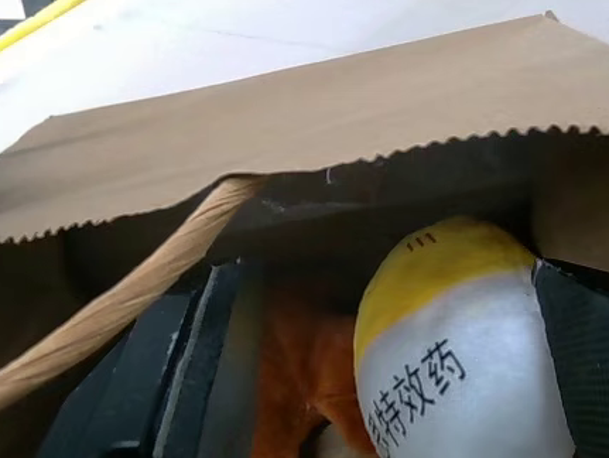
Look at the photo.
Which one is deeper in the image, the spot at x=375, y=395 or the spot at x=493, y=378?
the spot at x=375, y=395
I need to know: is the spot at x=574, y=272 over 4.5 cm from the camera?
yes
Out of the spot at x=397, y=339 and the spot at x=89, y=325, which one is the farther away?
Looks like the spot at x=397, y=339.
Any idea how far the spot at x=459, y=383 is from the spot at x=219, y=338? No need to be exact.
Straight line: 5 cm.
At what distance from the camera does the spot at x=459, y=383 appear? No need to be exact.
Maybe 10 cm.
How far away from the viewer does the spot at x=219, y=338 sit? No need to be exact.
About 7 cm.
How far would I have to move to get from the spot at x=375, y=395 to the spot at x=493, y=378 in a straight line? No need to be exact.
Just about 3 cm.
